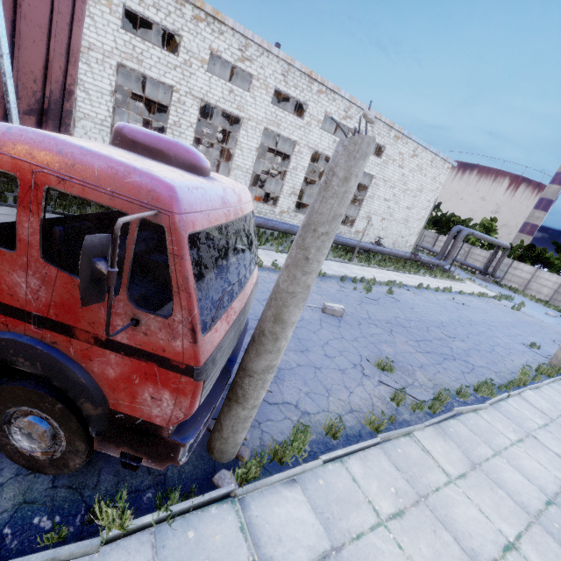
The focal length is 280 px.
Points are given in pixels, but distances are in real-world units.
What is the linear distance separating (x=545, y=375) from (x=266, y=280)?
1238 centimetres

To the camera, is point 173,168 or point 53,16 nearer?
point 173,168

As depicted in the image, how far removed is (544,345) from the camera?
16234mm

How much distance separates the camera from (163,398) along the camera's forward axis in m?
2.63

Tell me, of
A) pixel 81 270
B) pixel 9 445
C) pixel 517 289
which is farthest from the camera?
pixel 517 289

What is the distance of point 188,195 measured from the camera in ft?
7.62

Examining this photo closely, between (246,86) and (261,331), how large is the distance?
32.7 metres

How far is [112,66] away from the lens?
14.9 meters

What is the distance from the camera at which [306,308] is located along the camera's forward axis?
34.2ft

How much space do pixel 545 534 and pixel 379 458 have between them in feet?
9.47

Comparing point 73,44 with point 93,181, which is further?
point 73,44

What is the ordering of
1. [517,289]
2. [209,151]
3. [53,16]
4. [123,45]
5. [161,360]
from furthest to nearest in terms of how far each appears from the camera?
[209,151]
[517,289]
[123,45]
[53,16]
[161,360]

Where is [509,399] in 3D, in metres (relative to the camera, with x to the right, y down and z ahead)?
(7.20, 3.73, 8.80)

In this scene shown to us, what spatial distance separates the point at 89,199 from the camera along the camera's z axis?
2.13 m

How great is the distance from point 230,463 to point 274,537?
3.54 feet

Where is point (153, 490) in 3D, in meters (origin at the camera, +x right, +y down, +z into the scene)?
(-1.60, 2.65, 3.55)

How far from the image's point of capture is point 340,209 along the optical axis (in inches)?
123

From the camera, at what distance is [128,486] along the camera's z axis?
3.50 metres

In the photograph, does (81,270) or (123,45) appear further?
(123,45)

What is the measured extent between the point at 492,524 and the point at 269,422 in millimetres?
3957

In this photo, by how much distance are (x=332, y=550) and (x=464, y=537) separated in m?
2.27

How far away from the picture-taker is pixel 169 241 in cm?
217

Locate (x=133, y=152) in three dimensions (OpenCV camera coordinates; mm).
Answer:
(-1559, -1364, 2979)
